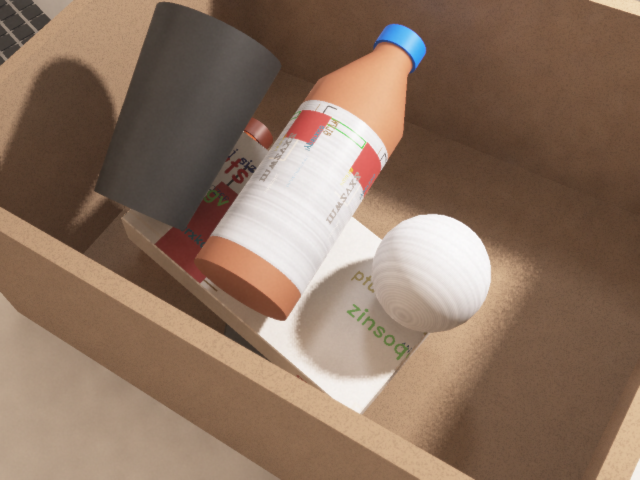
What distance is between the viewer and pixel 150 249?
495 millimetres

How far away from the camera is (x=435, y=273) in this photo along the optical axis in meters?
0.416

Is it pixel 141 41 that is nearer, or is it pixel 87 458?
pixel 87 458

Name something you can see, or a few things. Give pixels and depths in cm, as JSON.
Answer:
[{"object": "ball", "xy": [431, 273], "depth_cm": 41.6}]

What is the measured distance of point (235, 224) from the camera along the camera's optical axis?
0.426 m

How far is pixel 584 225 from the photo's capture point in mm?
567

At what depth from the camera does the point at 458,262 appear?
0.418 m

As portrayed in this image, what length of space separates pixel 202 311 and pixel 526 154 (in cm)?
26.2

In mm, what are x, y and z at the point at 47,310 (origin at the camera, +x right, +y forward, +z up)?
(-173, 503, -45)

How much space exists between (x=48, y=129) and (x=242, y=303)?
17.4 centimetres

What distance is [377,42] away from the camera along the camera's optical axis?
19.23 inches

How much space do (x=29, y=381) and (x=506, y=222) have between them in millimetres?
354

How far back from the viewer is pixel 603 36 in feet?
1.531

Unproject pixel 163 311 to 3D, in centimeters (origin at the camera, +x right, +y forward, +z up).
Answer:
(-7.3, 36.8, -3.3)

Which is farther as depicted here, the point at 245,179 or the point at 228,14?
the point at 228,14

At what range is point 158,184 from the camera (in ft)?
1.423

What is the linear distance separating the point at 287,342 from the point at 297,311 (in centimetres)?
2.0

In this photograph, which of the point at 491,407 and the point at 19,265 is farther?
the point at 491,407
